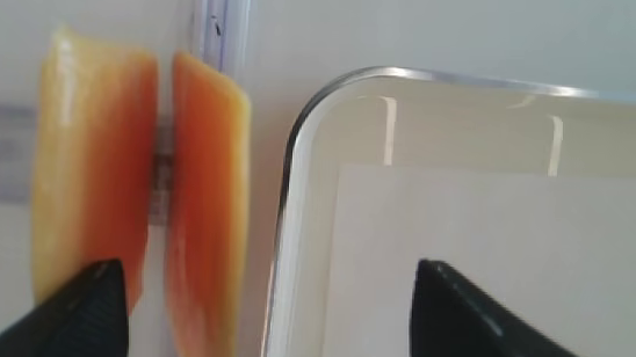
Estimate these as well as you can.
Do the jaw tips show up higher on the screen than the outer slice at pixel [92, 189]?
No

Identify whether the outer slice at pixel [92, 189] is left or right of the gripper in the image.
Left

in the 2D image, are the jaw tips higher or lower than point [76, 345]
Higher

